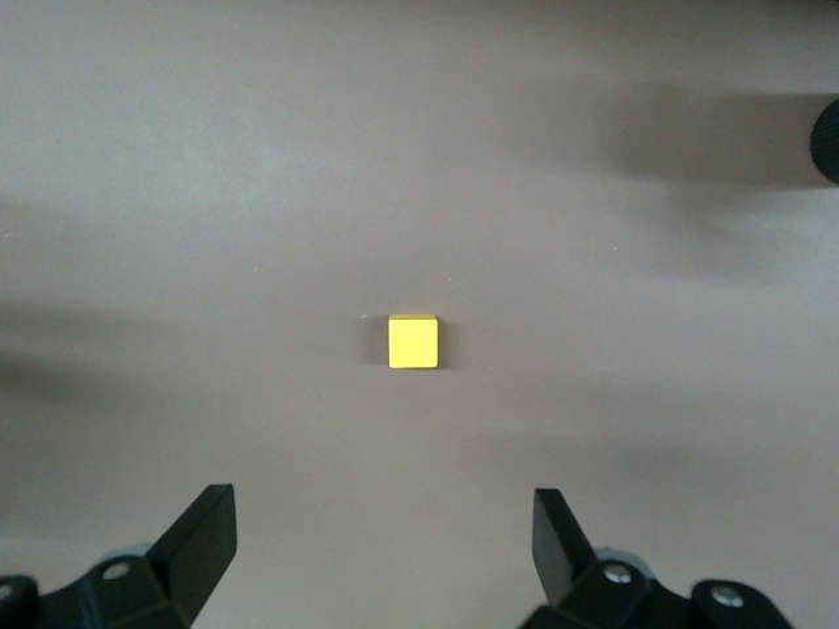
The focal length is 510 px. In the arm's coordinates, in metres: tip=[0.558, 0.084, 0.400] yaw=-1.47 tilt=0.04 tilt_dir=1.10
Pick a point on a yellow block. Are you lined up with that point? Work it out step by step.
Yellow block: pixel (412, 333)
Where the gripper would land: (419, 341)
Offset right in the image ≈ -0.007 m
Offset up in the image ≈ 0.009 m
Image right, in the arm's axes = (cos(yaw), sin(yaw)) = (cos(-1.47), sin(-1.47)) = (0.101, -0.995)
Image up, in the arm's axes = (-sin(yaw), cos(yaw)) = (0.995, 0.101)
Move = offset right × image right + offset up × image up = -0.007 × (0.101, -0.995) + 0.009 × (0.995, 0.101) = (0.008, 0.008) m
New position = tip + move = (0.558, 0.084) + (0.008, 0.008) = (0.566, 0.092) m
Distance to move = √(0.008² + 0.008²) = 0.011 m
Lined up (within 0.02 m)? 0.011 < 0.02, so yes
